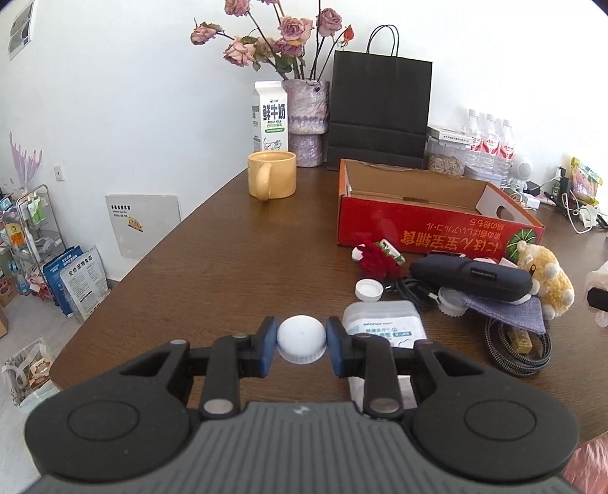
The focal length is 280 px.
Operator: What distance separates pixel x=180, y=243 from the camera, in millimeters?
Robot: Roughly 392 millimeters from the viewpoint.
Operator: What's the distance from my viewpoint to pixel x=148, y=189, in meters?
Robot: The depth is 0.994 meters.
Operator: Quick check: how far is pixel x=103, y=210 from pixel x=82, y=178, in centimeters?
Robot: They're about 20.8 centimeters apart.
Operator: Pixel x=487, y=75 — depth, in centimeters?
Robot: Close to 58.3 centimeters.
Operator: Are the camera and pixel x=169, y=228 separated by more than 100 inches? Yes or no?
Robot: No
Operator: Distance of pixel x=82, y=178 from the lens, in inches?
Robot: Looks like 40.2 inches.
